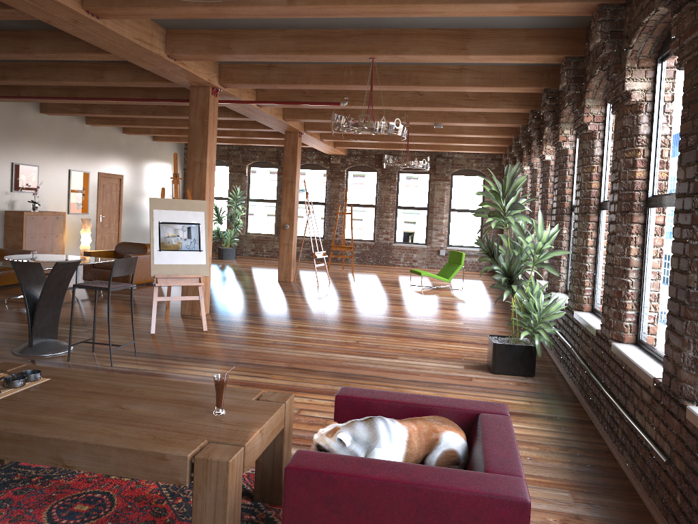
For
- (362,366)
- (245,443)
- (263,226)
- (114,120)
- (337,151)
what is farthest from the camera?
(263,226)

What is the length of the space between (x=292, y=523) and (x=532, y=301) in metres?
4.19

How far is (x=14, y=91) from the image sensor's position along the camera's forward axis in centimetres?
1023

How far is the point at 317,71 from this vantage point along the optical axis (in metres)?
7.76

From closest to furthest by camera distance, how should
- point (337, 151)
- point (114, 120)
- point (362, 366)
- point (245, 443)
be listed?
point (245, 443) → point (362, 366) → point (114, 120) → point (337, 151)

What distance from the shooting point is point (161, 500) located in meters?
3.05

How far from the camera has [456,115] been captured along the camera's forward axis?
10333mm

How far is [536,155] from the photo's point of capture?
9.99 meters

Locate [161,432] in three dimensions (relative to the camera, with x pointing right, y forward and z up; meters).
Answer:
(-0.79, 2.56, -0.84)

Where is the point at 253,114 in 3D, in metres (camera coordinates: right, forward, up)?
(-1.64, 10.33, 2.04)

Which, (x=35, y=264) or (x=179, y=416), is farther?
(x=35, y=264)

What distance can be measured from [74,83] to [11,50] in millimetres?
1625

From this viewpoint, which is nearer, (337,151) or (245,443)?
(245,443)

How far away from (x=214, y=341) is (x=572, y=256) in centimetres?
392

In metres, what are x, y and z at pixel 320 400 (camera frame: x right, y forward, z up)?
(-0.23, 4.85, -1.33)

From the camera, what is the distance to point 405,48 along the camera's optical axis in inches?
240

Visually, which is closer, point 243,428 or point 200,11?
point 243,428

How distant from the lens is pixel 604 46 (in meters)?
4.39

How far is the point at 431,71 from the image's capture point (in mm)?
7493

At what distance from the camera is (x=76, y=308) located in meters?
8.27

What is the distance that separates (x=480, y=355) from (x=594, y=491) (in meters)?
3.29

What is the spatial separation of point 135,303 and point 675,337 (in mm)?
7608

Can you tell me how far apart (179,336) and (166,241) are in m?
1.15
